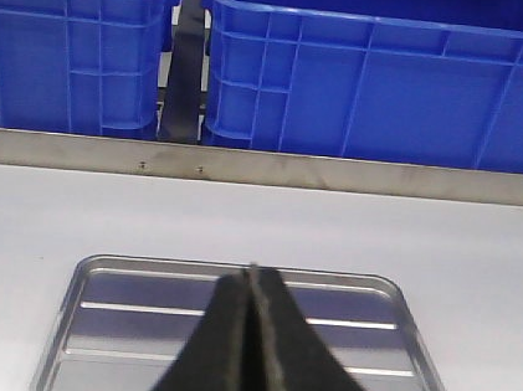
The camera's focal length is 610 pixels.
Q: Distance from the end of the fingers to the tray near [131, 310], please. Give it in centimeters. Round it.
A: 31 centimeters
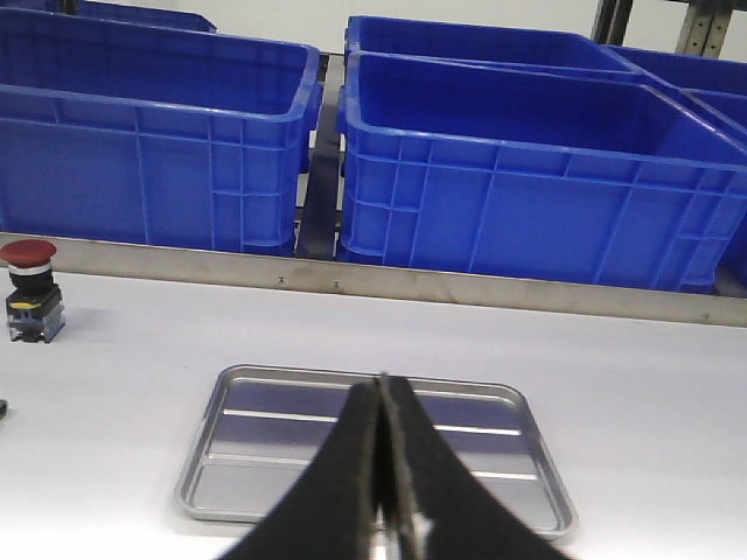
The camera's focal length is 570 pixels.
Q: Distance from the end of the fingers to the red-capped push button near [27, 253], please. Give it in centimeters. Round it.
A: 42 centimeters
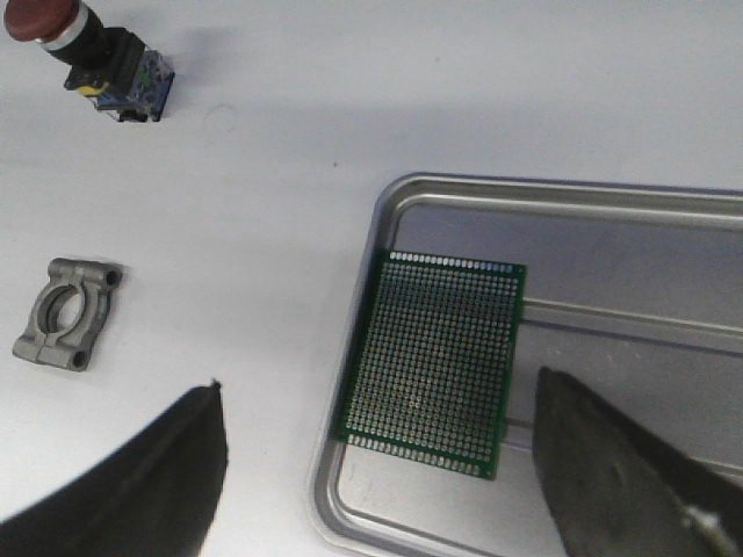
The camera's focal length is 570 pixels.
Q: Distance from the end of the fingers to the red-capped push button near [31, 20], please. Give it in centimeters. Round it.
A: 25 centimeters
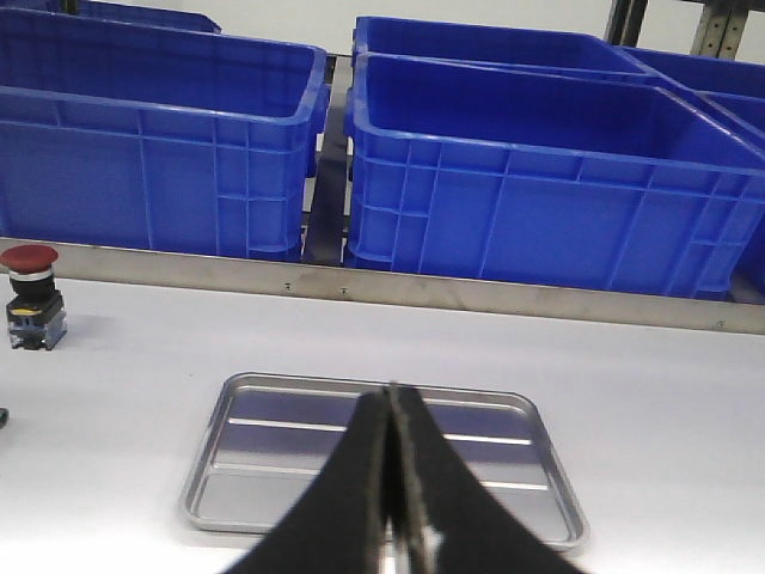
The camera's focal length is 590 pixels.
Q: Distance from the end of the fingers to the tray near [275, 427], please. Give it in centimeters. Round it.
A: 31 centimeters
